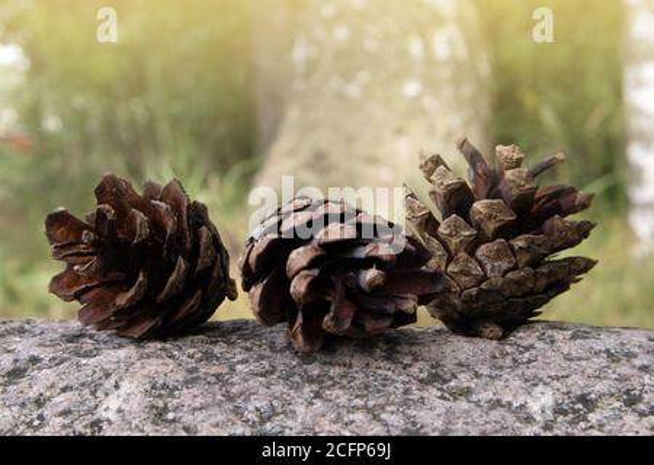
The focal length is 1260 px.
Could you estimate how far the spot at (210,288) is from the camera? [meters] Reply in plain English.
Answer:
The spot at (210,288) lies at roughly 0.301m from the camera.
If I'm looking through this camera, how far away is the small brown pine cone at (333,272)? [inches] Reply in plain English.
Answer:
The distance from the camera to the small brown pine cone at (333,272) is 10.8in.
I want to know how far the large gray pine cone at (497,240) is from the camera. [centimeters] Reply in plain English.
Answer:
The distance between the lens and the large gray pine cone at (497,240) is 29.0cm.
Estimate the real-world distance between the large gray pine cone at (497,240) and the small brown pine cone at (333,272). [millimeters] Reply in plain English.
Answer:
The Euclidean distance from the large gray pine cone at (497,240) to the small brown pine cone at (333,272) measures 41mm.
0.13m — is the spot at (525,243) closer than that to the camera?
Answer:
no
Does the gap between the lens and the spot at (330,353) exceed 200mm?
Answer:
yes
